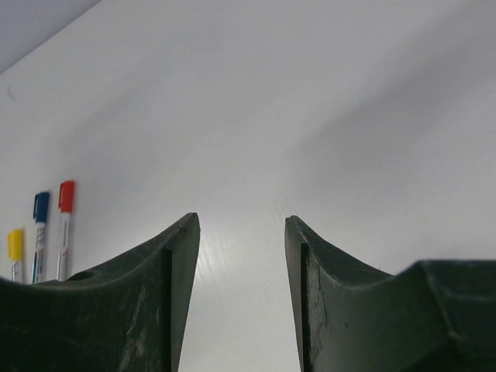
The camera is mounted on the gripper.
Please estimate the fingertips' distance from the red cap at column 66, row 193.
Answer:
320 mm
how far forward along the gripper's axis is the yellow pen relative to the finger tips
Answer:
110 mm
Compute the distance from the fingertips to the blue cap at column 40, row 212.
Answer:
353 mm
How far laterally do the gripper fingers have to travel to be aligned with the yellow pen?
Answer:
left: 301 mm
